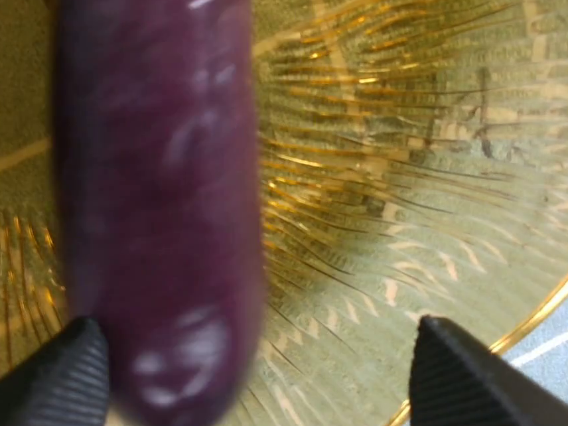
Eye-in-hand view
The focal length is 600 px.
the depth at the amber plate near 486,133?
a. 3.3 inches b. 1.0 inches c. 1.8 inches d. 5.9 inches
d.
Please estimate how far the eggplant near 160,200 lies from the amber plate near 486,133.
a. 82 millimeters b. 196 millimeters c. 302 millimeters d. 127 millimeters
a.
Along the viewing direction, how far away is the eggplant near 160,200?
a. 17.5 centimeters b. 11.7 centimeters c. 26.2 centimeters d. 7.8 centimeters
b.
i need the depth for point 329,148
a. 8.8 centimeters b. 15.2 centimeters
b.
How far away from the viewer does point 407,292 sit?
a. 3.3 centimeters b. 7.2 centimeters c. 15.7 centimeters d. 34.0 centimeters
c.
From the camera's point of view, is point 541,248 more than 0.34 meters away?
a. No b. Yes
a.
